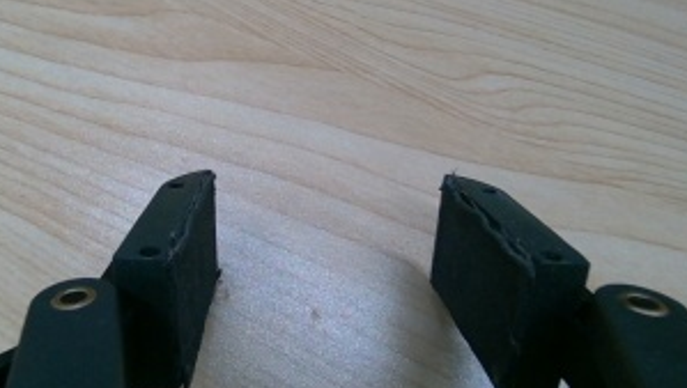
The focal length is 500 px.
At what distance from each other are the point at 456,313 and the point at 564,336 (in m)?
0.03

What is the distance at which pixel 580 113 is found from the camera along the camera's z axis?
153 mm

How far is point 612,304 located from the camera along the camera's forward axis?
6.9 centimetres

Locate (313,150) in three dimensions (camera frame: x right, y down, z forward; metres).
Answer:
(-0.008, -0.011, 0.130)

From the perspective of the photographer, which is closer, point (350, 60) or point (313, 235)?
point (313, 235)

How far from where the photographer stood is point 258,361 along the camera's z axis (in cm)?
9.6

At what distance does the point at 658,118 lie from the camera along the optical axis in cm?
15.6

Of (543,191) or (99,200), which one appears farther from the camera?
(543,191)

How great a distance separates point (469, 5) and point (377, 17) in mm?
35

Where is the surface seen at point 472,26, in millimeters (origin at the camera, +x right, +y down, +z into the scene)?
(42, -56, 172)

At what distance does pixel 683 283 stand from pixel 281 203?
93 mm

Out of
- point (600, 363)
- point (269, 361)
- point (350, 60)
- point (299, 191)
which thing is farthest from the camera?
point (350, 60)

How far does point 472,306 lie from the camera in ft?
0.28

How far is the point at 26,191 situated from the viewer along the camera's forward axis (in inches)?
4.31

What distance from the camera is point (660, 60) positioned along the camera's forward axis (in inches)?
6.81

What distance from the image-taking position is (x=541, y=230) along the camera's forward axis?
7.9 cm

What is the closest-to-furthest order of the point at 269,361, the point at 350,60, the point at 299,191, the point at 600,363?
the point at 600,363
the point at 269,361
the point at 299,191
the point at 350,60

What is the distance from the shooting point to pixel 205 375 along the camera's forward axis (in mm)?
93

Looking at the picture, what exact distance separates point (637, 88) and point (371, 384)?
127 millimetres

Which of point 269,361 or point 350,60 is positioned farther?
point 350,60

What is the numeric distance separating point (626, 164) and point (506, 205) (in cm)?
7.5

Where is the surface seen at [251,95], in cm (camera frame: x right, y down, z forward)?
(-2.6, -2.8, 13.9)
